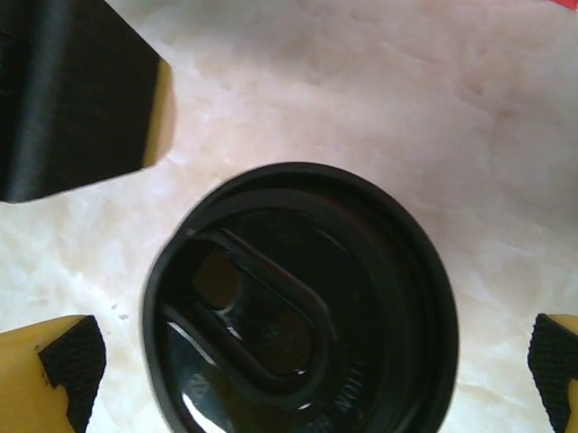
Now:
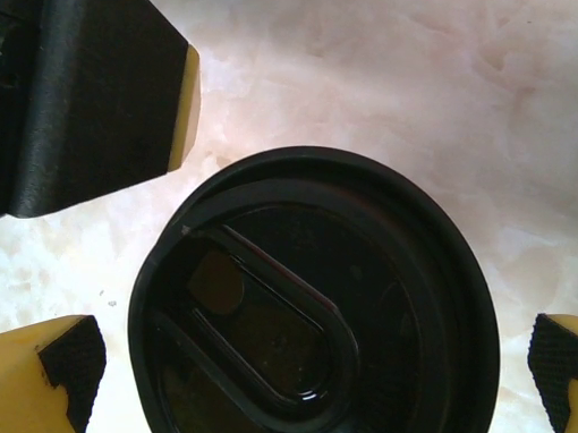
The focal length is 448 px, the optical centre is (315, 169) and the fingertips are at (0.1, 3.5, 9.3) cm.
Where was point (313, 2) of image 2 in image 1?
[310, 36]
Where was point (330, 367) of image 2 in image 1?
[312, 349]
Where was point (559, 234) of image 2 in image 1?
[538, 245]
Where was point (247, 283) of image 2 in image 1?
[244, 280]
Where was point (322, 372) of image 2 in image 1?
[305, 353]
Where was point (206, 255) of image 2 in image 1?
[209, 255]
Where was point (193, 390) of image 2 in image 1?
[196, 372]
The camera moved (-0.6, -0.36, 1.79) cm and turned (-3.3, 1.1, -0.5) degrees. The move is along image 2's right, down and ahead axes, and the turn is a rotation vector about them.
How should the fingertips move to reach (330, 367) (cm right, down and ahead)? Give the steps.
In image 1: (312, 349)
Lens distortion: small
Without the rotation = (312, 349) rotated by (3.3, -1.1, 0.5) degrees = (302, 320)
Shift in y = 320 - 367 = -47 px
Pixels from centre = 320 - 169 = 151 px
Depth = (focal length · move down - pixels from centre · move ahead) / shift = (448 · (-0.36) - 151 · 1.79) / (-47) = (-161.28 - 270.29) / (-47) = -431.57 / (-47) = 9.2 cm
Right of the camera = (x - centre x) · depth / focal length = (330 - 315) · 9.2 / 448 = 0.3 cm
Down from the camera = (y - centre y) · depth / focal length = (367 - 169) · 9.2 / 448 = 4.1 cm
From the fingertips = (right, down, depth) - fingertips = (0.3, 4.1, 9.2) - (0.1, 3.5, 9.3) = (0.2, 0.6, -0.1) cm
If I closed now, would that point be between the fingertips? yes
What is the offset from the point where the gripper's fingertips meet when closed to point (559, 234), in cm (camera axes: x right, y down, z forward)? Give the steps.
In image 1: (538, 245)
Lens distortion: small
Without the rotation = (538, 245) rotated by (3.3, -1.1, 0.5) degrees = (525, 220)
Shift in x = 525 - 559 = -34 px
Pixels from centre = 525 - 315 = 210 px
Depth = (focal length · move right - pixels from centre · move ahead) / shift = (448 · (-0.6) - 210 · 1.79) / (-34) = (-268.8 - 375.9) / (-34) = -644.7 / (-34) = 19.0 cm
Right of the camera ≈ 10.5 cm
Down from the camera ≈ 2.8 cm
From the fingertips = (right, down, depth) - fingertips = (10.5, 2.8, 19.0) - (0.1, 3.5, 9.3) = (10.4, -0.7, 9.7) cm
If I closed now, would that point be between the fingertips? no
